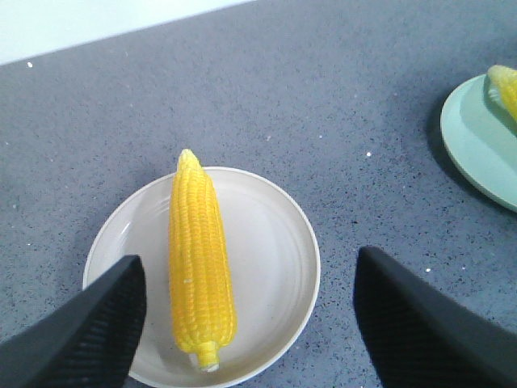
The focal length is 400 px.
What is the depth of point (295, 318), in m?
0.309
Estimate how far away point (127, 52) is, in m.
0.561
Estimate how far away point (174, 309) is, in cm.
29.9
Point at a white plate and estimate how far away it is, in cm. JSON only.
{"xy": [273, 252], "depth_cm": 35.7}
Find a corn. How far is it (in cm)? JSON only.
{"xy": [202, 297], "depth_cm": 29.5}
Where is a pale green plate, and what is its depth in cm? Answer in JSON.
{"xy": [478, 128], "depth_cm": 42.9}
